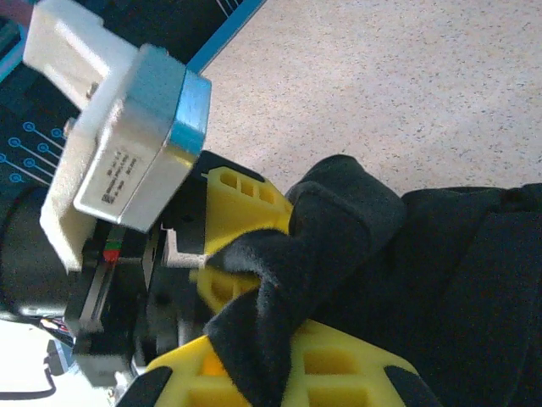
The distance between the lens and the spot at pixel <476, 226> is 198 mm.
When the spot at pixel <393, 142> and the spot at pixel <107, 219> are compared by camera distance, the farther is the spot at pixel <393, 142>.
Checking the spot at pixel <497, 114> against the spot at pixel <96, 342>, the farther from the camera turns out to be the spot at pixel <497, 114>.
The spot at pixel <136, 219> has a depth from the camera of 113 mm.
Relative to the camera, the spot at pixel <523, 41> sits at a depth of 356 mm.
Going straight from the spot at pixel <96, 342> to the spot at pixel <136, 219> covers 49 mm.
